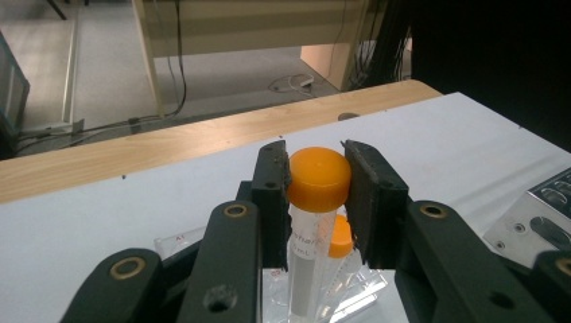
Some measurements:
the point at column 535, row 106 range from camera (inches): 37.2
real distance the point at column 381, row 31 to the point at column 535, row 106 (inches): 29.5
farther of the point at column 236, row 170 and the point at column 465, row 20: point at column 465, row 20
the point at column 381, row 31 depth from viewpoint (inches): 56.2
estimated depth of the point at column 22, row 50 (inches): 79.7
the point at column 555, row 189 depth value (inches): 10.5
